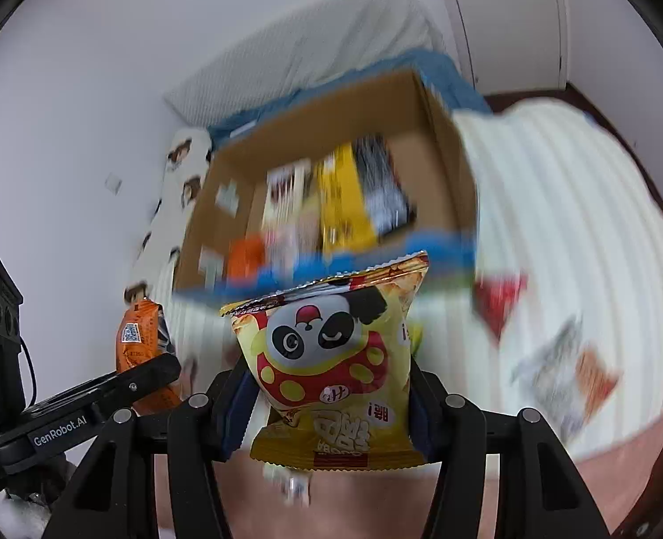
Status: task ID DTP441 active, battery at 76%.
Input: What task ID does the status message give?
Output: The task ID is DTP441.
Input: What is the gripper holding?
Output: It is holding a yellow snack packet with a cartoon panda on it.
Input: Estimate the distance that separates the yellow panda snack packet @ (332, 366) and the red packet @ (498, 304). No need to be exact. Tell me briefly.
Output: 20 cm
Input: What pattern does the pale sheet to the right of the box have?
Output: It has stripes.
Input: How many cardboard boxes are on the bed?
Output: There is one cardboard box.
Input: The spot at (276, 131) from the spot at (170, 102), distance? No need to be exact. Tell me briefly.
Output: Estimated: 146 cm.
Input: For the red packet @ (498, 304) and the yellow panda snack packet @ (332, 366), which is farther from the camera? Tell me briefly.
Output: The red packet, I'd say.
